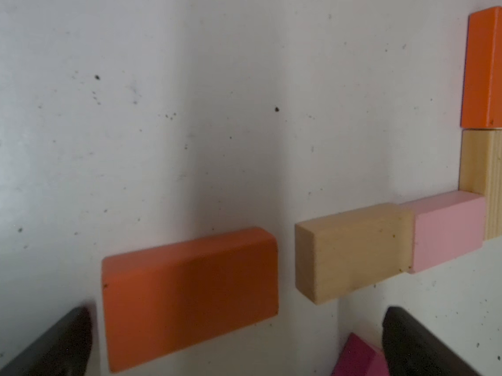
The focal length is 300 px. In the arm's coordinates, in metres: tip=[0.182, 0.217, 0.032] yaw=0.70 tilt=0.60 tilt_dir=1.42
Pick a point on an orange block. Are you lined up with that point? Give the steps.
Orange block: pixel (183, 293)
Going straight down, the gripper lands at: (220, 311)
Error right in the image ≈ -0.014 m
Error up in the image ≈ 0.010 m
Image right, in the arm's axes = (cos(yaw), sin(yaw)) = (cos(0.70), sin(0.70)) = (0.765, 0.644)
Image up, in the arm's axes = (-sin(yaw), cos(yaw)) = (-0.644, 0.765)
Move = error right × image right + error up × image up = -0.014 × (0.765, 0.644) + 0.010 × (-0.644, 0.765) = (-0.017, -0.001) m
Goal = tip + move = (0.182, 0.217) + (-0.017, -0.001) = (0.165, 0.216) m
Length of the move = √((-0.017)² + (-0.001)²) = 0.017 m
Lined up (within 0.02 m)? 0.017 < 0.02, so yes
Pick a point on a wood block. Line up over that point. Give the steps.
Wood block: pixel (356, 245)
Going straight down, the gripper lands at: (220, 311)
Error right in the image ≈ 0.065 m
Error up in the image ≈ 0.013 m
Image right, in the arm's axes = (cos(yaw), sin(yaw)) = (cos(0.70), sin(0.70)) = (0.765, 0.644)
Image up, in the arm's axes = (-sin(yaw), cos(yaw)) = (-0.644, 0.765)
Move = error right × image right + error up × image up = 0.065 × (0.765, 0.644) + 0.013 × (-0.644, 0.765) = (0.041, 0.052) m
Goal = tip + move = (0.182, 0.217) + (0.041, 0.052) = (0.223, 0.269) m
Length of the move = √(0.041² + 0.052²) = 0.066 m
Lined up to begin with (within 0.02 m)? 0.066 ≥ 0.02, so no
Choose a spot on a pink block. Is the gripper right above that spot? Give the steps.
Pink block: pixel (450, 216)
Going straight down, the gripper lands at: (220, 311)
Error right in the image ≈ 0.132 m
Error up in the image ≈ 0.019 m
Image right, in the arm's axes = (cos(yaw), sin(yaw)) = (cos(0.70), sin(0.70)) = (0.765, 0.644)
Image up, in the arm's axes = (-sin(yaw), cos(yaw)) = (-0.644, 0.765)
Move = error right × image right + error up × image up = 0.132 × (0.765, 0.644) + 0.019 × (-0.644, 0.765) = (0.089, 0.100) m
Goal = tip + move = (0.182, 0.217) + (0.089, 0.100) = (0.271, 0.317) m
Length of the move = √(0.089² + 0.100²) = 0.134 m
Lined up (within 0.02 m)? 0.134 ≥ 0.02, so no
